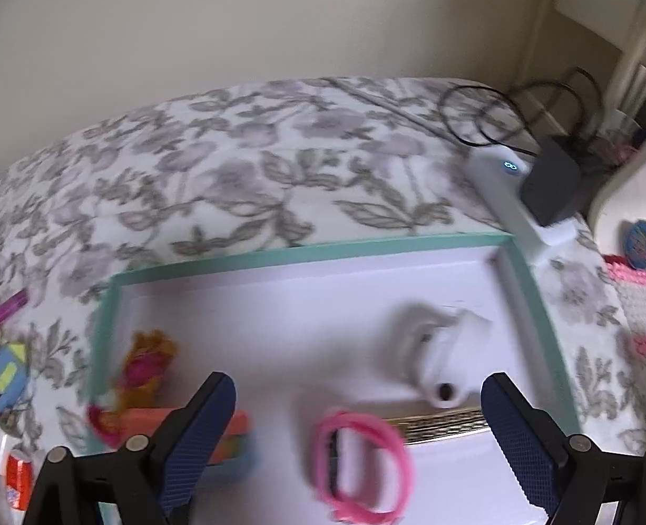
Is the white power strip at <514, 202> nearer to the camera than the black charger at <552, 186>, or the other way round?

black charger

How far off is the teal-rimmed white tray at <307, 252> from whoever took this picture in centimetres? Round it. Leave out the unit.

21

How far from the camera would you say the gold patterned bar at <442, 426> is in centimetres? Round it. Leave out the unit.

14

